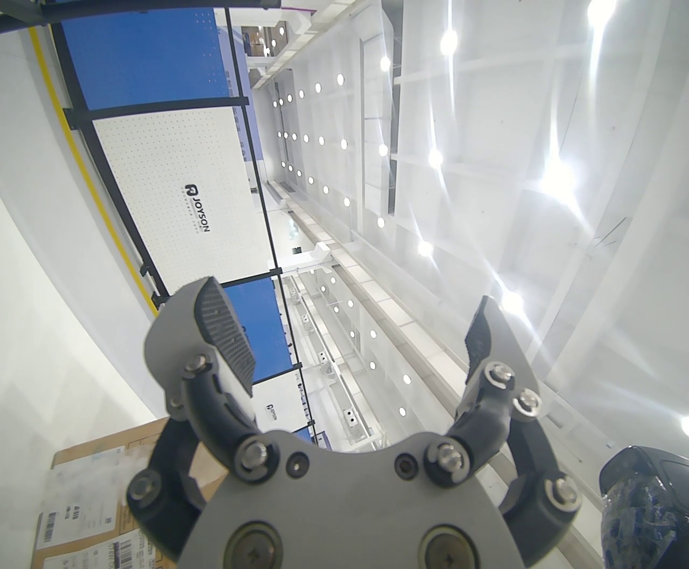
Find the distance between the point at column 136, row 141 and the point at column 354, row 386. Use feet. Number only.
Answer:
22
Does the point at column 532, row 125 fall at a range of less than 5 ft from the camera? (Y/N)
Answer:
N
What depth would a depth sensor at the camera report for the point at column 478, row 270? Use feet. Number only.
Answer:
15
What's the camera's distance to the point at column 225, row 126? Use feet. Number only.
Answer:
6
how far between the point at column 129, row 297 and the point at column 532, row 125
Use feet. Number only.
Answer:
15
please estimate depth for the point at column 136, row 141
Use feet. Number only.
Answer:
6
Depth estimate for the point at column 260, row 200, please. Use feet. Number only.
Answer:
7
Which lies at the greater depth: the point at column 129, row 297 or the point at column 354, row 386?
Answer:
point at column 354, row 386
